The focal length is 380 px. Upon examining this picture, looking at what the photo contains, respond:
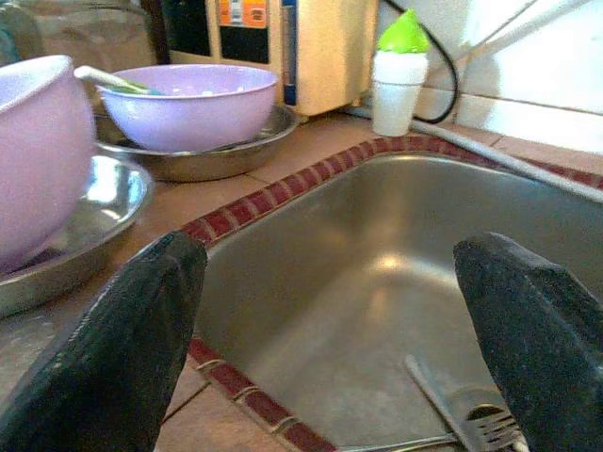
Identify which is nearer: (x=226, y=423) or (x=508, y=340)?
(x=508, y=340)

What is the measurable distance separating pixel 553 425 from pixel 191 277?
0.074 meters

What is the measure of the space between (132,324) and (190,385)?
9.2 cm

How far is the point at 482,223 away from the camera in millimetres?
366

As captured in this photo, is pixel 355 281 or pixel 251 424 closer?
pixel 251 424

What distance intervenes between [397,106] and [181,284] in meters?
0.341

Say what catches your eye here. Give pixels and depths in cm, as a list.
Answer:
- utensil (114, 79): 24.2 cm
- metal dish (221, 160): 27.4 cm
- metal plate (89, 221): 22.8 cm

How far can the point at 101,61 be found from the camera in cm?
36.9

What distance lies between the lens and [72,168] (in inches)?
6.34

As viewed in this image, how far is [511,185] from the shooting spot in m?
0.340

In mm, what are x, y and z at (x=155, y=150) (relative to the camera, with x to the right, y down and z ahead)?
(-108, -53, 281)

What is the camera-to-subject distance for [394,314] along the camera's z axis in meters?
0.383

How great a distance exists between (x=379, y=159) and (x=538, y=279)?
1.026 feet

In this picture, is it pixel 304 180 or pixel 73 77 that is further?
pixel 304 180

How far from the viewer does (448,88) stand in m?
0.423

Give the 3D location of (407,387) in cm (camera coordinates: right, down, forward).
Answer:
(9.0, 14.0, 31.8)

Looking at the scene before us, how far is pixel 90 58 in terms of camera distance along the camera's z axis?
362 millimetres

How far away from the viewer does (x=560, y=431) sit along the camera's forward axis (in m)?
0.064
